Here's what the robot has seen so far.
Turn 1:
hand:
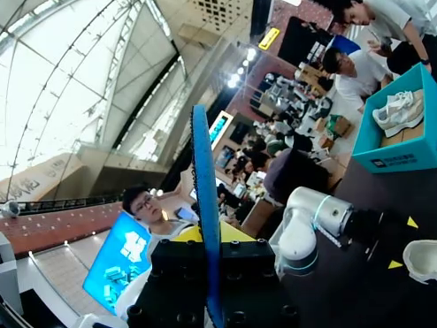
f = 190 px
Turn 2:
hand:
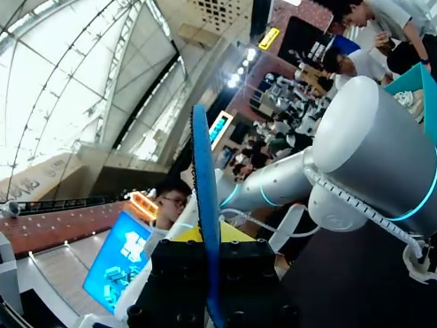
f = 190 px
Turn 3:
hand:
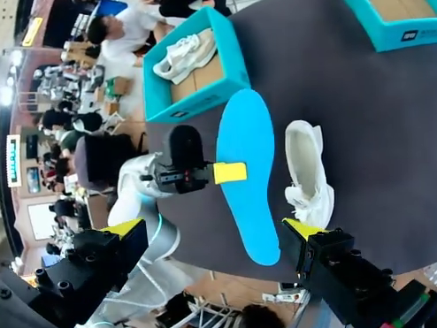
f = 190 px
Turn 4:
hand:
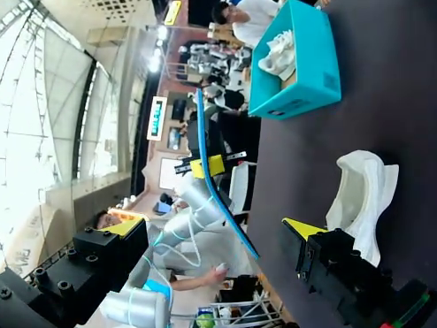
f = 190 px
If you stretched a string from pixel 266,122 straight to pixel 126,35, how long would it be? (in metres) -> In the real scene, pixel 266,122 and pixel 126,35 are separated by 6.23 m, point to point.
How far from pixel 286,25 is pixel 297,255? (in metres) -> Measured point to point, pixel 297,255 and pixel 286,25 are 0.65 m apart.
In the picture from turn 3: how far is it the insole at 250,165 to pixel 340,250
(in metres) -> The straight-line distance between the insole at 250,165 and pixel 340,250 is 0.17 m.
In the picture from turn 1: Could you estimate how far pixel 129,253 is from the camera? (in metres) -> From the lens, pixel 129,253 is about 1.24 m away.
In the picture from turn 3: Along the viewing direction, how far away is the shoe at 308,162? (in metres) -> The picture puts the shoe at 308,162 at a depth of 0.39 m.
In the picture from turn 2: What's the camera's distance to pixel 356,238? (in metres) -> The distance between the lens and pixel 356,238 is 0.49 m.
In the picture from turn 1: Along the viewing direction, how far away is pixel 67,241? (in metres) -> The picture puts pixel 67,241 at a depth of 2.09 m.
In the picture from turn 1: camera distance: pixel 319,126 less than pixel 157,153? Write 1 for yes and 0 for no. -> 1
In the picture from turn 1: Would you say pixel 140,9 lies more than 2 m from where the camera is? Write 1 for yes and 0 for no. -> 1
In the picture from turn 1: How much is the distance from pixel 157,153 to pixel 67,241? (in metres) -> The real-world distance between pixel 157,153 and pixel 67,241 is approximately 5.20 m.
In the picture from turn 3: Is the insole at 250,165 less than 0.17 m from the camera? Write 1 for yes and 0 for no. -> 0
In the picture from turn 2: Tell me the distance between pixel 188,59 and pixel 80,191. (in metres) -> Between pixel 188,59 and pixel 80,191, the distance is 5.66 m.
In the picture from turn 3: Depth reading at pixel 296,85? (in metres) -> The camera depth at pixel 296,85 is 0.45 m.
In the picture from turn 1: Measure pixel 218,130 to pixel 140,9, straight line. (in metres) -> The distance separating pixel 218,130 and pixel 140,9 is roughly 5.38 m.
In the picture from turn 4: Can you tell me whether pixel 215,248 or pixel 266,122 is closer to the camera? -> Of pixel 215,248 and pixel 266,122, the lower depth value goes to pixel 266,122.
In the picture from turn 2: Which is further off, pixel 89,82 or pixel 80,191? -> Out of pixel 89,82 and pixel 80,191, the one further from the camera is pixel 80,191.
